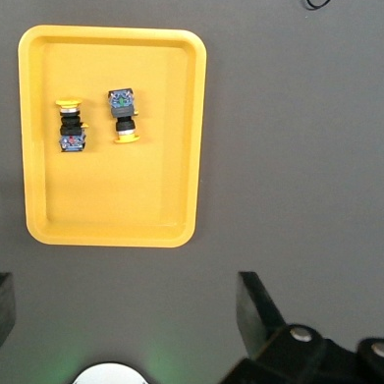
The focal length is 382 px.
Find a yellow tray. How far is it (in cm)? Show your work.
Location: (112, 199)
Endpoints: (105, 246), (113, 28)
Span in the image = √((113 - 105)² + (246 - 28)²) = 218 px
True span ≈ 33.7 cm
Depth = focal length × true span / span in the image = 382 × 33.7 / 218 = 59.1 cm
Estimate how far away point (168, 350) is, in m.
0.693
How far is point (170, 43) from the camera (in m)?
0.550
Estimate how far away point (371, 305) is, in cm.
67.1
